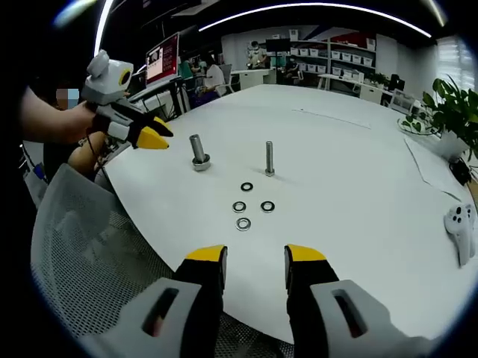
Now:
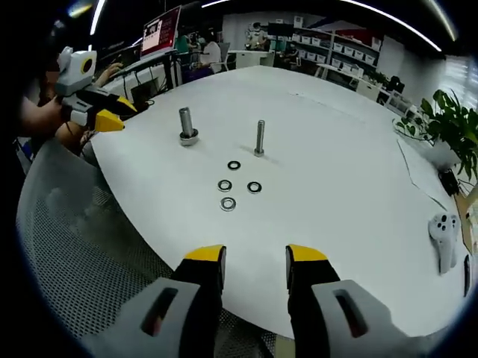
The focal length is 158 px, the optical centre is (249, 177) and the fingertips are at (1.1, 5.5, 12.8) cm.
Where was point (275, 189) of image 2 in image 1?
[288, 207]
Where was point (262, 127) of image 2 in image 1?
[270, 148]
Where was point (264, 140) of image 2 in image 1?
[274, 160]
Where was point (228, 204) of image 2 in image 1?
[243, 224]
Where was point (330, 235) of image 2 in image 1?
[344, 245]
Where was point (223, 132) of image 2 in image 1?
[234, 155]
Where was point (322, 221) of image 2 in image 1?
[335, 233]
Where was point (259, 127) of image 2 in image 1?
[267, 147]
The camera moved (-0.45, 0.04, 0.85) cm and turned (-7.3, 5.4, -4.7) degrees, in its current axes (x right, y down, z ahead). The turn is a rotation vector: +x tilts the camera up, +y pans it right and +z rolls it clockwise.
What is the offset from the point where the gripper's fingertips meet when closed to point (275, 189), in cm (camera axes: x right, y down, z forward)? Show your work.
In image 1: (288, 207)
Lens distortion: small
With the camera's turn undone = (288, 207) rotated by (7.3, -5.4, 4.7) degrees = (270, 189)
Disparity in x = 270 - 275 = -5 px, too small to triangulate
Depth ≈ 21.1 cm
Right of the camera = (x - centre x) × depth / focal length = (275 - 249) × 21.1 / 158 = 3.5 cm
Down from the camera = (y - centre y) × depth / focal length = (189 - 177) × 21.1 / 158 = 1.6 cm
From the fingertips = (right, down, depth) - fingertips = (3.5, 1.6, 21.1) - (1.1, 5.5, 12.8) = (2.4, -3.9, 8.3) cm
If I closed now, would that point be between the fingertips? no
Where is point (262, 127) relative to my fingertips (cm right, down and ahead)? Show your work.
In image 1: (270, 148)
Lens distortion: small
With the camera's turn undone = (270, 148) rotated by (7.3, -5.4, 4.7) degrees = (259, 128)
Disparity in x = 259 - 262 = -3 px, too small to triangulate
Depth ≈ 22.0 cm
Right of the camera ≈ 2.0 cm
Down from the camera ≈ -7.2 cm
From the fingertips = (right, down, depth) - fingertips = (2.0, -7.2, 22.0) - (1.1, 5.5, 12.8) = (0.9, -12.7, 9.2) cm
If I closed now, would that point be between the fingertips? no
